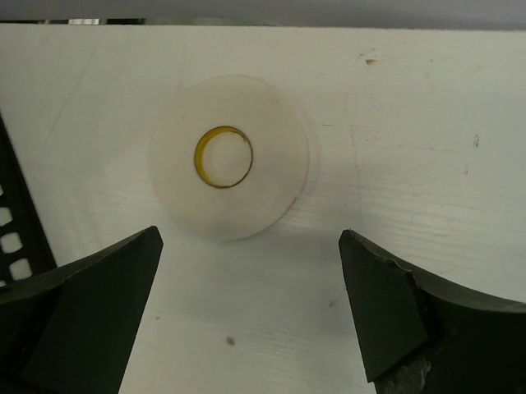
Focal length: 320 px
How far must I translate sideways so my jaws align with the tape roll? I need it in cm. Left 1.8 cm
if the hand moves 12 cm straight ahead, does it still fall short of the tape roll No
